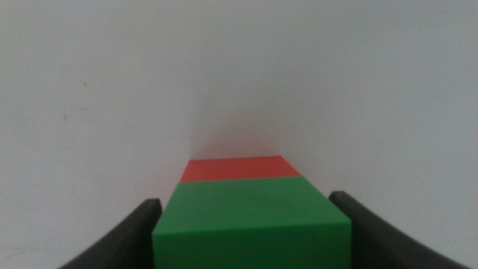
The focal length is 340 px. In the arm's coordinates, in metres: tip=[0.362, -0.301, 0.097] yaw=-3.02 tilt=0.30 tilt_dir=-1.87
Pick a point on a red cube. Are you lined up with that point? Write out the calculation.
Red cube: pixel (239, 168)
Going straight down, the gripper lands at: (250, 222)
Error right in the picture ≈ 0.000 m
Error up in the picture ≈ 0.012 m
Picture right, in the arm's axes = (cos(yaw), sin(yaw)) = (cos(-3.02), sin(-3.02)) = (-0.993, -0.121)
Picture up, in the arm's axes = (-sin(yaw), cos(yaw)) = (0.121, -0.993)
Move = error right · picture right + error up · picture up = 0.000 · (-0.993, -0.121) + 0.012 · (0.121, -0.993) = (0.001, -0.012) m
New position = tip + move = (0.362, -0.301) + (0.001, -0.012) = (0.363, -0.313) m
Distance to move = √(0.001² + (-0.012)²) = 0.012 m
Lined up (within 0.02 m)? 0.012 < 0.02, so yes
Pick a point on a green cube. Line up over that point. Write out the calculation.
Green cube: pixel (250, 223)
Going straight down, the gripper lands at: (250, 222)
Error right in the picture ≈ -0.004 m
Error up in the picture ≈ 0.011 m
Picture right, in the arm's axes = (cos(yaw), sin(yaw)) = (cos(-3.02), sin(-3.02)) = (-0.993, -0.121)
Picture up, in the arm's axes = (-sin(yaw), cos(yaw)) = (0.121, -0.993)
Move = error right · picture right + error up · picture up = -0.004 · (-0.993, -0.121) + 0.011 · (0.121, -0.993) = (0.005, -0.010) m
New position = tip + move = (0.362, -0.301) + (0.005, -0.010) = (0.367, -0.311) m
Distance to move = √(0.005² + (-0.010)²) = 0.011 m
Lined up before the move (within 0.02 m)? 0.011 < 0.02, so yes
